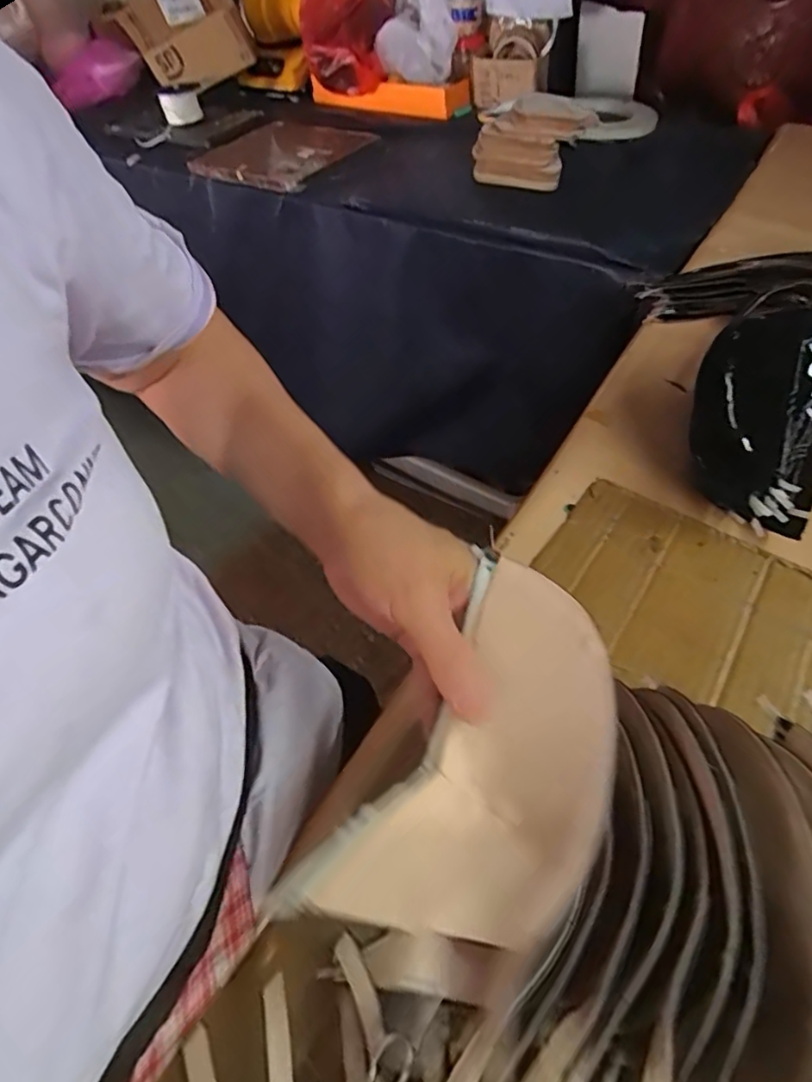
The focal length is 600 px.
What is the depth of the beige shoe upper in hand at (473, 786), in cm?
23.9
